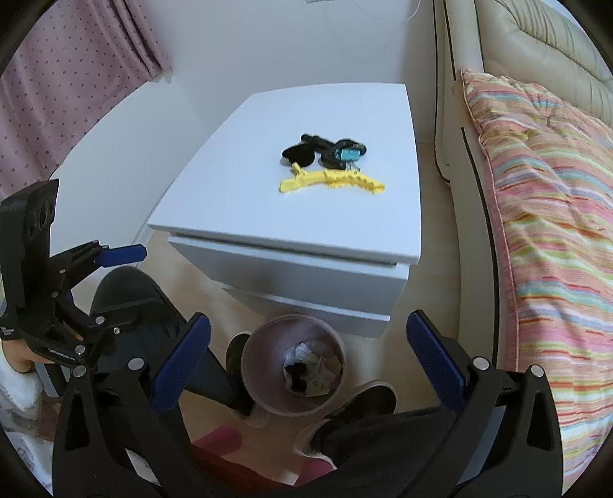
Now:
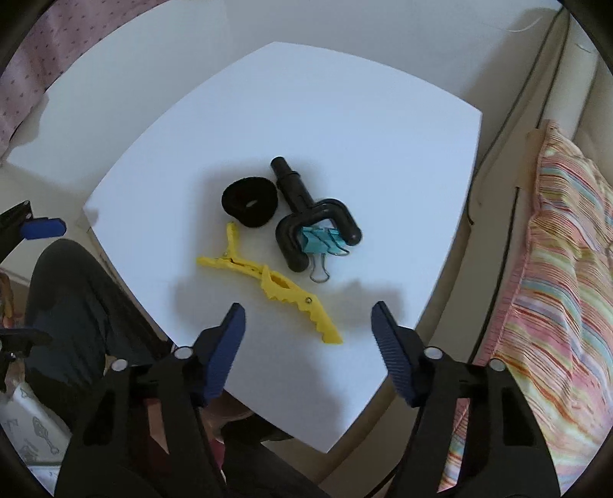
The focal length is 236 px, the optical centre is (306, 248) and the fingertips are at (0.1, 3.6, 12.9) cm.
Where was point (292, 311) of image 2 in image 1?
[347, 186]
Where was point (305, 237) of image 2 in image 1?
[339, 153]
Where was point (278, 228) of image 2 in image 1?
[322, 157]
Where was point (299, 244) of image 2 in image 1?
[337, 157]
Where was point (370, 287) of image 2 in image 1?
[383, 165]
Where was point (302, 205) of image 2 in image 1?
[329, 145]
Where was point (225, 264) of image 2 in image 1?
[301, 179]
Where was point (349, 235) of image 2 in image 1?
[360, 149]
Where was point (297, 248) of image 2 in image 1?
[337, 159]
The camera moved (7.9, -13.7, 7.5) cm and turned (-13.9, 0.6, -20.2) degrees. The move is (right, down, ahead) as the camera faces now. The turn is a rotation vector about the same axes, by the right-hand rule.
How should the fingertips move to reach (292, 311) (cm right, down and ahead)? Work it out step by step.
Match in image 1: (347, 186)
Lens distortion: small
Corrected for the turn = (347, 186) rotated by (13.9, -0.6, 20.2) degrees = (379, 141)
Parallax in y = 141 - 311 = -170 px
Pixels from centre = 141 - 248 = -107 px
Depth = (focal length * move down - pixels from centre * move ahead) / parallax = (236 * (-13.7) - (-107) * 7.5) / (-170) = (-3233.2 - (-802.5)) / (-170) = -2430.7 / (-170) = 14.3 cm
Right of the camera = (x - centre x) * depth / focal length = (292 - 306) * 14.3 / 236 = -0.8 cm
Down from the camera = (y - centre y) * depth / focal length = (311 - 248) * 14.3 / 236 = 3.8 cm
Offset = (right, down, depth) - fingertips = (-0.8, 3.8, 14.3) - (0.1, 3.6, 12.9) = (-0.9, 0.2, 1.4) cm
Between the fingers? maybe
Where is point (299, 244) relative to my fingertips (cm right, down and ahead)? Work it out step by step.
Match in image 1: (337, 157)
Lens distortion: small
Corrected for the turn = (337, 157) rotated by (13.9, -0.6, 20.2) degrees = (382, 104)
Parallax in y = 104 - 244 = -140 px
Pixels from centre = 104 - 248 = -144 px
Depth = (focal length * move down - pixels from centre * move ahead) / parallax = (236 * (-13.7) - (-144) * 7.5) / (-140) = (-3233.2 - (-1080)) / (-140) = -2153.2 / (-140) = 15.4 cm
Right of the camera = (x - centre x) * depth / focal length = (299 - 306) * 15.4 / 236 = -0.5 cm
Down from the camera = (y - centre y) * depth / focal length = (244 - 248) * 15.4 / 236 = -0.3 cm
Offset = (right, down, depth) - fingertips = (-0.5, -0.3, 15.4) - (0.1, 3.6, 12.9) = (-0.6, -3.9, 2.5) cm
Between the fingers? no
